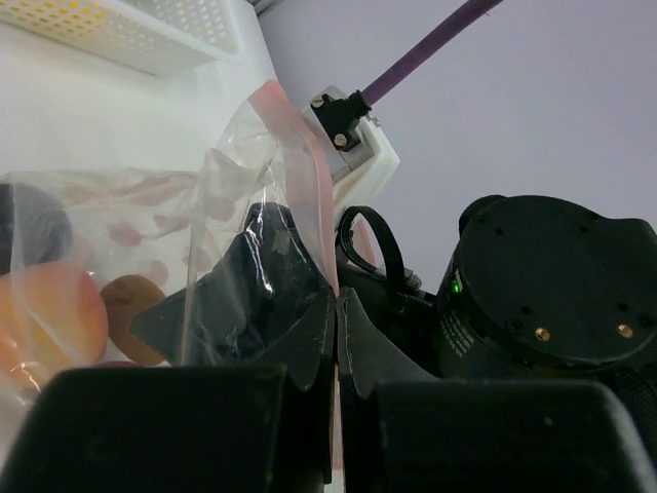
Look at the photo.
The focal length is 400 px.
At what distance from the camera does the spot at pixel [553, 325] appear?
I'd say 10.4 centimeters.
The spot at pixel [414, 300] — depth?
18.0 centimeters.
What is the distance between the spot at pixel [331, 319] and the spot at pixel [213, 55], measured point to point?
Estimated: 39.5 centimeters.
The spot at pixel [98, 83] is how far from the spot at pixel [608, 442]?
About 49.0 centimeters apart.
